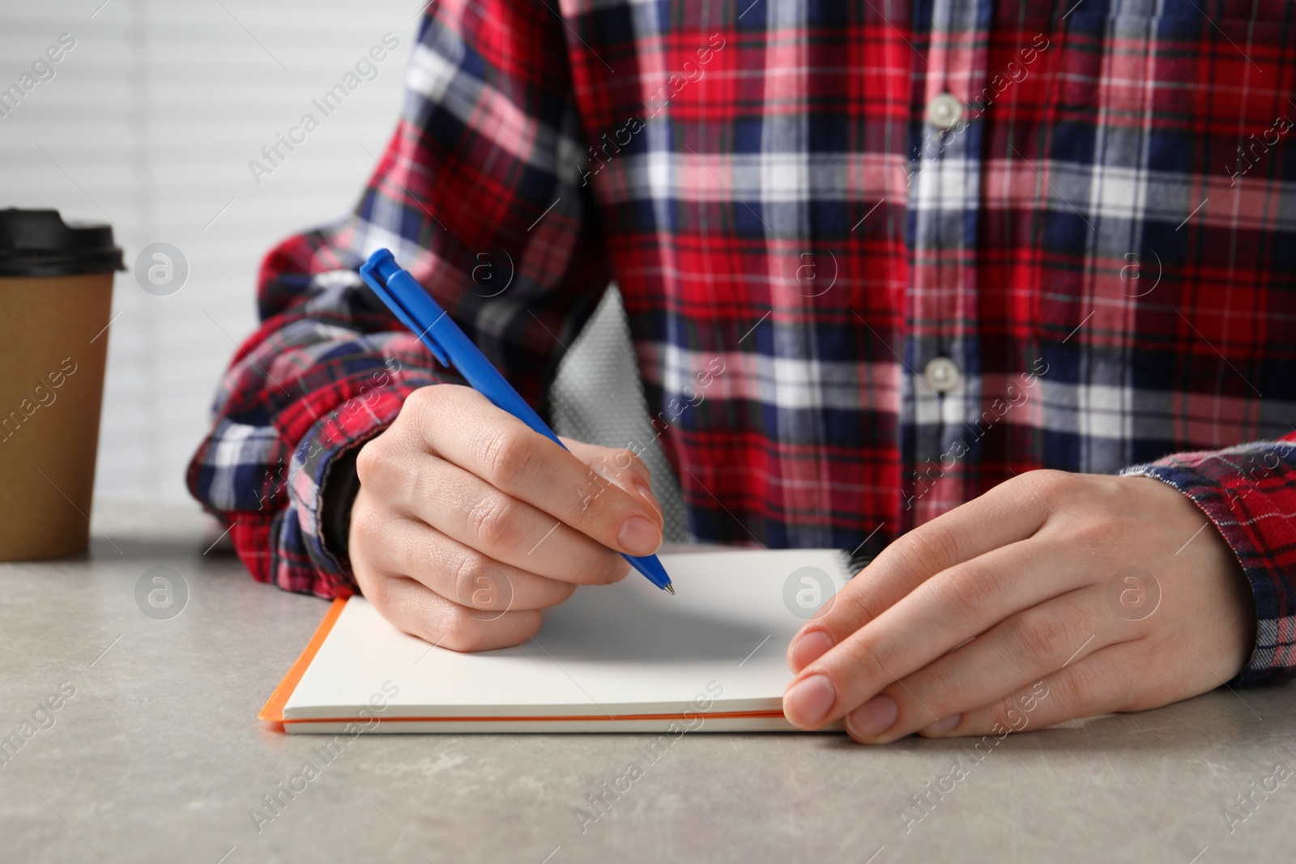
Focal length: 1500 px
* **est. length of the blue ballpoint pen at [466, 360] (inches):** 5
